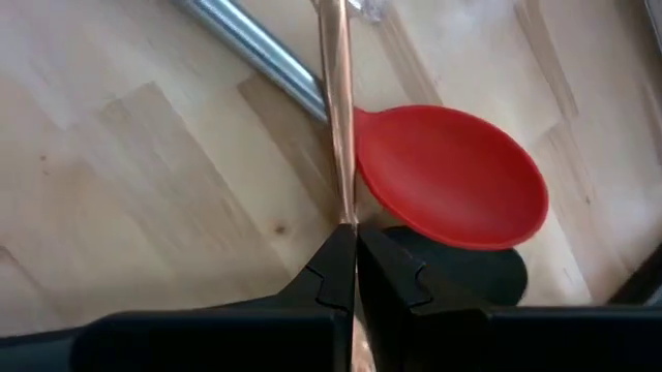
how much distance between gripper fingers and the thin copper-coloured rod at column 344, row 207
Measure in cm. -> 7.2 cm
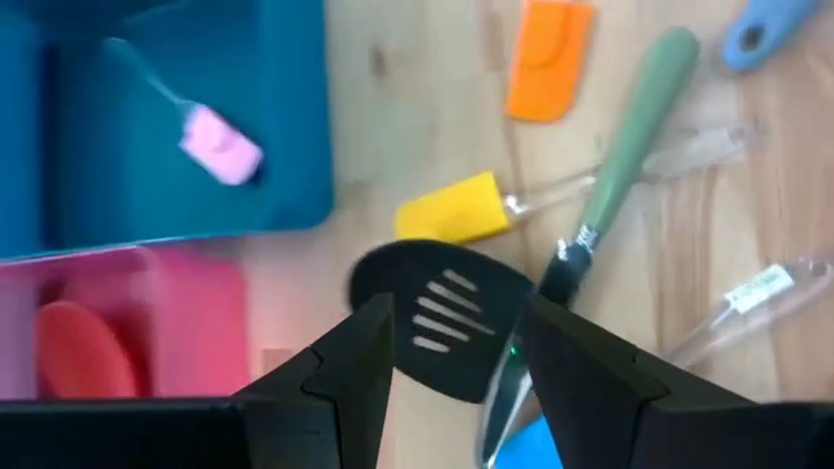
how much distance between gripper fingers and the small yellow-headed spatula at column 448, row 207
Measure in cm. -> 11.8 cm
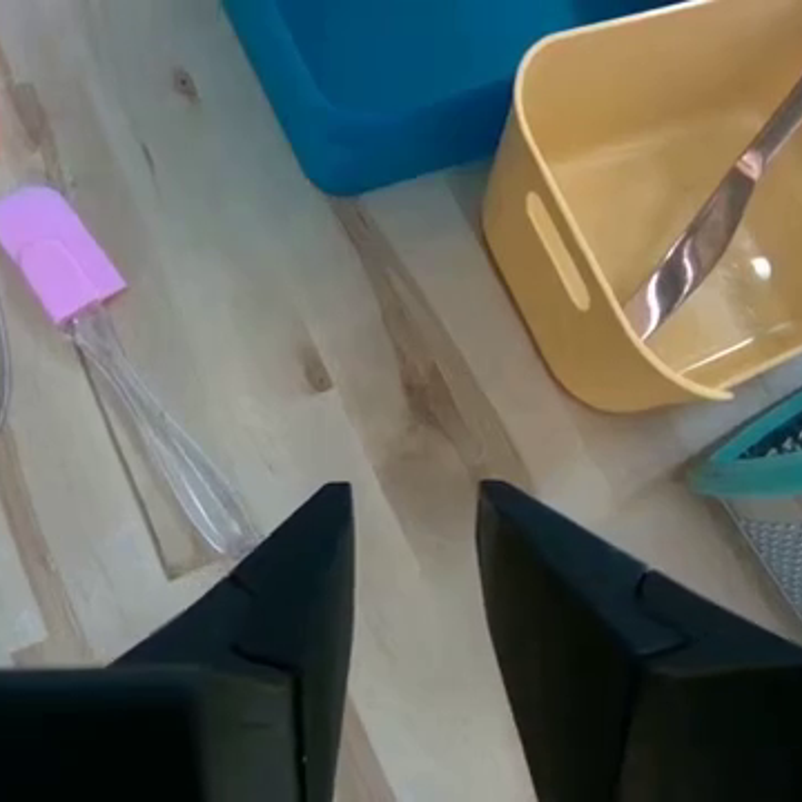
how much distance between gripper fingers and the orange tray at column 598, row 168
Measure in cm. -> 28.3 cm
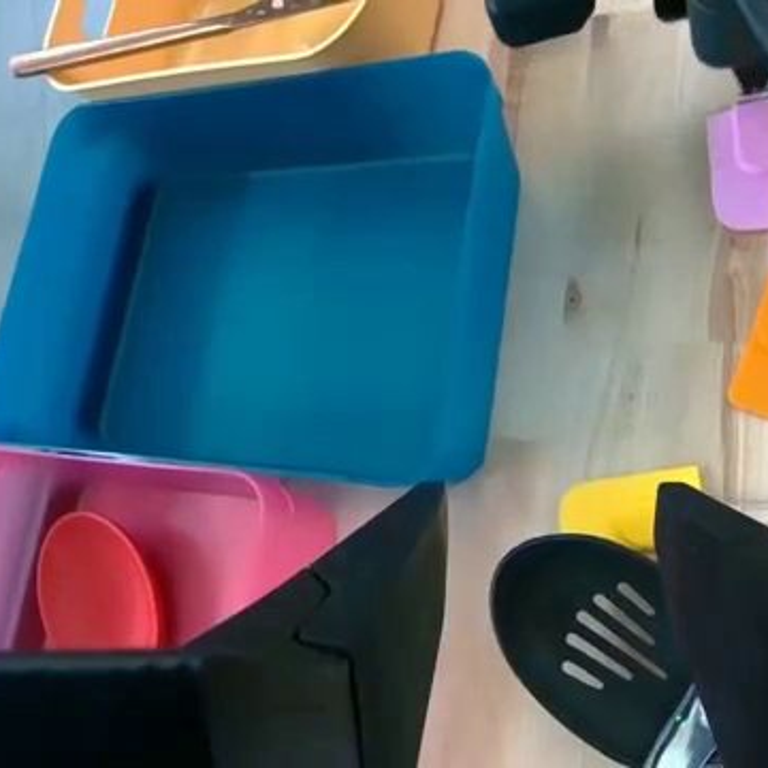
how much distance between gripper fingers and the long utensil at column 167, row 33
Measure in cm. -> 37.6 cm
